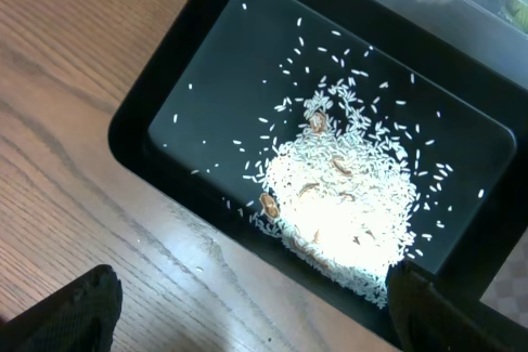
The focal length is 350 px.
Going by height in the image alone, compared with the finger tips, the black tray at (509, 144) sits higher.
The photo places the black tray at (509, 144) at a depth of 26.3 cm.
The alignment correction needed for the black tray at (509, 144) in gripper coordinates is 19.6 cm to the right and 3.5 cm down.
